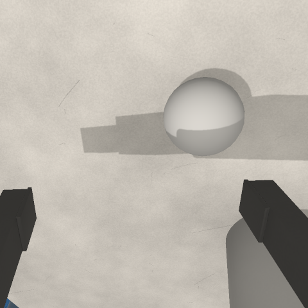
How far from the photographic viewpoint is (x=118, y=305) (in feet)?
0.84

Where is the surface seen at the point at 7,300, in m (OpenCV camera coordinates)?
(-0.592, 0.593, 1.249)

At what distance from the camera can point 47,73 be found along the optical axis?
151mm

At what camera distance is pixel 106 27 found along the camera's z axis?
14.1 cm

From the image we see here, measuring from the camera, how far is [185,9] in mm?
138

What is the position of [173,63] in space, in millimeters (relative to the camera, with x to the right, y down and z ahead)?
(8, -41, 150)

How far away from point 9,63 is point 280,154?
14.4cm

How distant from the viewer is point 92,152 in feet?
0.58

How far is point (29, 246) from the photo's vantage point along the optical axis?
221 millimetres

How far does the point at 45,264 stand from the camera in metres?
0.23

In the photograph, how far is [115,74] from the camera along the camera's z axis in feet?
0.50

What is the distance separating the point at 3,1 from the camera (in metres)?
0.13

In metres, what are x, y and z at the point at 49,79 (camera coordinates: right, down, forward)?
(-0.051, -0.036, 0.153)
